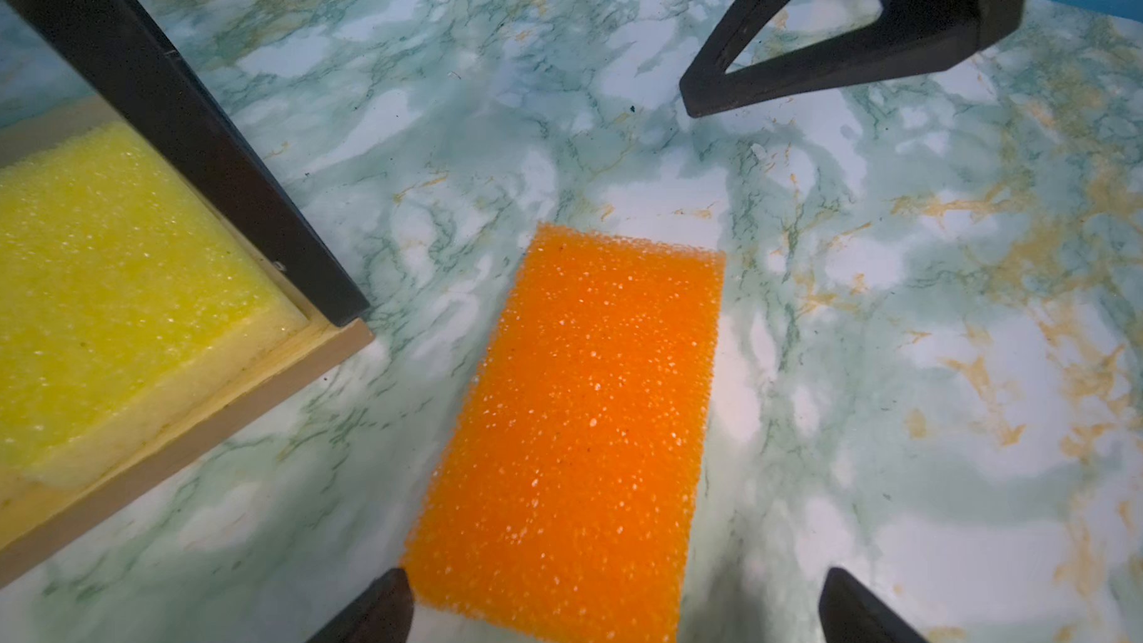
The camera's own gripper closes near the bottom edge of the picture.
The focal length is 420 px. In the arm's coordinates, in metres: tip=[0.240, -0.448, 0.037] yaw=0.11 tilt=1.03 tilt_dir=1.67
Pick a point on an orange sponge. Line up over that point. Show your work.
Orange sponge: pixel (550, 536)
Where the gripper would land: (609, 593)
Offset right in the picture ≈ -0.014 m
Offset up in the picture ≈ 0.011 m
Picture right, in the arm's axes = (cos(yaw), sin(yaw)) = (cos(0.11), sin(0.11)) = (0.994, 0.110)
Picture up, in the arm's axes = (-sin(yaw), cos(yaw)) = (-0.110, 0.994)
Move = offset right × picture right + offset up × picture up = -0.014 × (0.994, 0.110) + 0.011 × (-0.110, 0.994) = (-0.015, 0.009) m
Target = tip + move = (0.240, -0.448) + (-0.015, 0.009) = (0.225, -0.439) m
Distance to move = √((-0.015)² + 0.009²) = 0.017 m
Lined up before the move (within 0.02 m)? 0.017 < 0.02, so yes
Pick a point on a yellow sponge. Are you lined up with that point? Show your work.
Yellow sponge: pixel (133, 306)
Where the gripper would land: (609, 593)
Offset right in the picture ≈ -0.134 m
Offset up in the picture ≈ 0.067 m
Picture right, in the arm's axes = (cos(yaw), sin(yaw)) = (cos(0.11), sin(0.11)) = (0.994, 0.110)
Picture up, in the arm's axes = (-sin(yaw), cos(yaw)) = (-0.110, 0.994)
Move = offset right × picture right + offset up × picture up = -0.134 × (0.994, 0.110) + 0.067 × (-0.110, 0.994) = (-0.141, 0.052) m
Target = tip + move = (0.240, -0.448) + (-0.141, 0.052) = (0.099, -0.396) m
Distance to move = √((-0.141)² + 0.052²) = 0.150 m
Lined up (within 0.02 m)? 0.150 ≥ 0.02, so no
